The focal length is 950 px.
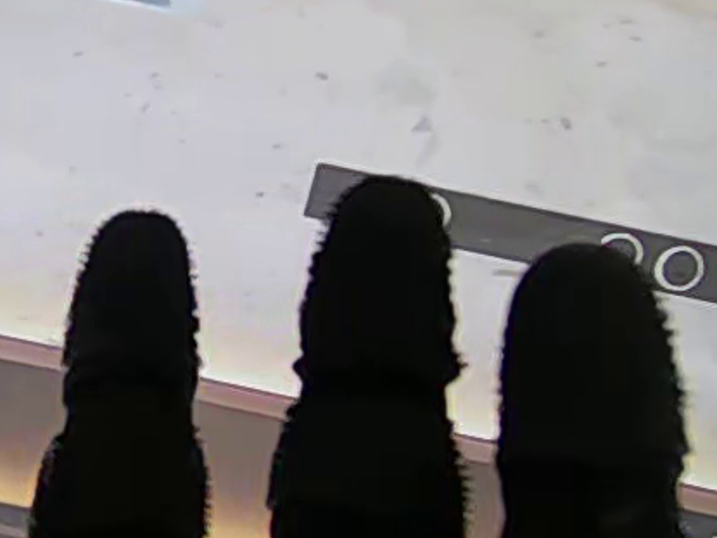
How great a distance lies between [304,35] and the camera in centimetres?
58.3

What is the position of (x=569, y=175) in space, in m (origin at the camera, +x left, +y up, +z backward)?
(-0.125, 0.058, -0.635)

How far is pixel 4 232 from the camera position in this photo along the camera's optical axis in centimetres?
58.6

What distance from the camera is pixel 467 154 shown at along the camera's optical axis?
2.034ft

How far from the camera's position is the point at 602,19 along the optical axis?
613 mm

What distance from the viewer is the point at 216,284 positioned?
0.618 metres

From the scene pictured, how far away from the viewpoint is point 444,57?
0.602 m

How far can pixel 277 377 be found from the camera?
2.120 ft

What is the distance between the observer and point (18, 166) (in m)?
0.576

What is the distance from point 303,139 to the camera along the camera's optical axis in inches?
23.63
